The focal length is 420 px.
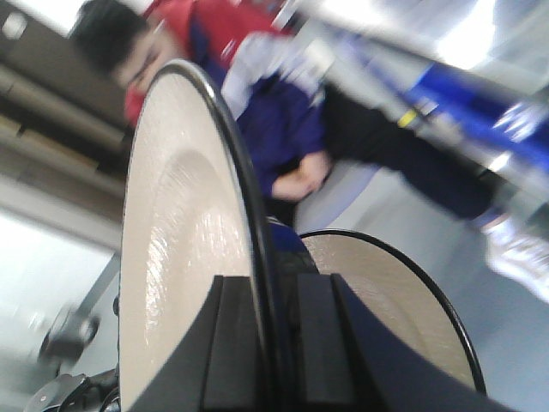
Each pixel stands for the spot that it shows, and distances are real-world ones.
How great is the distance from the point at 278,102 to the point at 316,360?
3.651 feet

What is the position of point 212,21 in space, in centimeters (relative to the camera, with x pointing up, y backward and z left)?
(45.3, -113.4, 16.7)

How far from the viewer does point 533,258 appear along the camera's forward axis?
1158 millimetres

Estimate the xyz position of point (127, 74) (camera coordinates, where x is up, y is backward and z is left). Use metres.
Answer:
(0.275, -0.994, 0.344)

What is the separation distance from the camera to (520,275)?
1.206 metres

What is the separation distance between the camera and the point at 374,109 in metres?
1.197

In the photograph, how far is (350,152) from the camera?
1207 mm

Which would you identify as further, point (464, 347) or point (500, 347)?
point (500, 347)

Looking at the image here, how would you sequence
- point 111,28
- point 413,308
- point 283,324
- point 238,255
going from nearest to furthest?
point 283,324 < point 238,255 < point 413,308 < point 111,28

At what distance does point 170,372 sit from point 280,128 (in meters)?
1.113

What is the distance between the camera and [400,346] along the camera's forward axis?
0.082 meters

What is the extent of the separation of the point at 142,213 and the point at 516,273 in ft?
4.112

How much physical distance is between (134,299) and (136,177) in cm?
7.3

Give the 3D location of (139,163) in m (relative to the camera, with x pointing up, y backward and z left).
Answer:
(0.016, -0.237, 0.076)

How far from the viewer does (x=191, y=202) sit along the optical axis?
8.45 inches

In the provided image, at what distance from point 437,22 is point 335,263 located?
0.384m

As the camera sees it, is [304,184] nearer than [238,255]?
No

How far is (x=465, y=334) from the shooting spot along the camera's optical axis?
10.08 inches

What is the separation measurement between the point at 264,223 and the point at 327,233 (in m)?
0.231

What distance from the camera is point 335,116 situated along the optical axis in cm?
119.8

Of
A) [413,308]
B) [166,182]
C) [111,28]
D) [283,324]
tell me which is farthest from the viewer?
[111,28]

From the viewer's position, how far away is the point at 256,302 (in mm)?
95
